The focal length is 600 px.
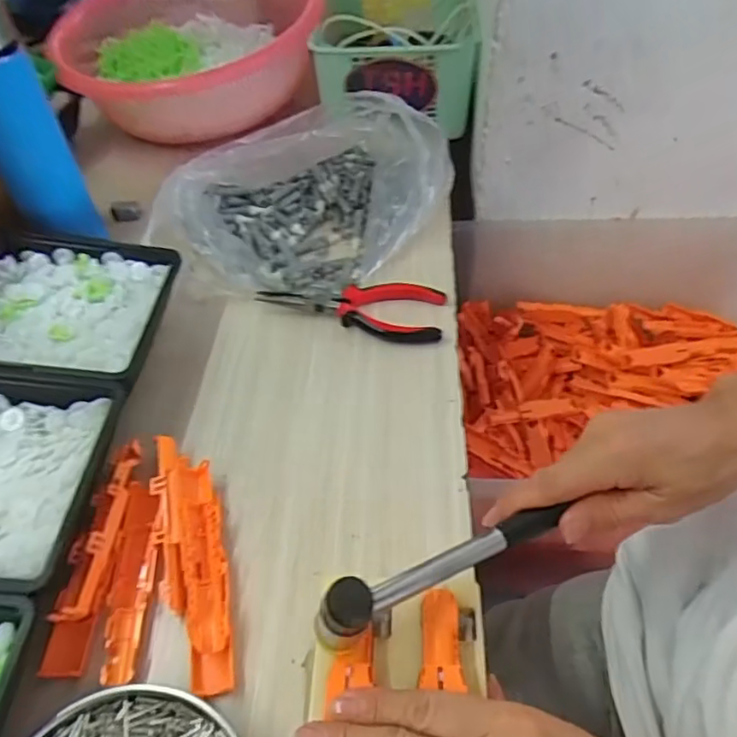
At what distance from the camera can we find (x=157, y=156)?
72.9 centimetres

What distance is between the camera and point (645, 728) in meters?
0.367

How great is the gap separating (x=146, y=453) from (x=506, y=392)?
18.68 inches

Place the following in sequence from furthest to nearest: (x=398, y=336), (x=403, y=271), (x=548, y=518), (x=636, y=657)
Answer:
(x=403, y=271)
(x=398, y=336)
(x=636, y=657)
(x=548, y=518)

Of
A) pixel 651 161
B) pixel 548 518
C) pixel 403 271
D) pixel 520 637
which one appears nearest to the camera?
pixel 548 518

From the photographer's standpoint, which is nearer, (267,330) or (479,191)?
(267,330)

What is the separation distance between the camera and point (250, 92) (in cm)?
69.4

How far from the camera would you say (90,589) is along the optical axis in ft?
1.157

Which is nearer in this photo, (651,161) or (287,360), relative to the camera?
(287,360)

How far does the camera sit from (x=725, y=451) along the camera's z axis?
324 mm

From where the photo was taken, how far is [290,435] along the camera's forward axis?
0.440 metres

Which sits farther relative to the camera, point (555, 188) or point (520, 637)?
point (555, 188)

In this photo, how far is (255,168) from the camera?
1.790 ft

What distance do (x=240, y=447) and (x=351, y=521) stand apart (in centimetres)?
10.1

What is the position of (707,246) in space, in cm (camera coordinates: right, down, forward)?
(40.5, -14.5, 71.2)

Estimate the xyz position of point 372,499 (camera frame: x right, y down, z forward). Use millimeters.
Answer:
(3, 89, 404)

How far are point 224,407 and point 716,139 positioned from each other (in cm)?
57.4

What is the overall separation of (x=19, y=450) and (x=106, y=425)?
0.055 metres

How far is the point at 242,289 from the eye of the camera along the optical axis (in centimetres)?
53.0

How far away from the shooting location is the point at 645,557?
42.2 centimetres

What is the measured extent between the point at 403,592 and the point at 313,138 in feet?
1.345

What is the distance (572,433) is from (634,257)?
9.00 inches

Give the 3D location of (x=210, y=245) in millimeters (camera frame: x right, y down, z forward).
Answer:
(-138, -107, 522)
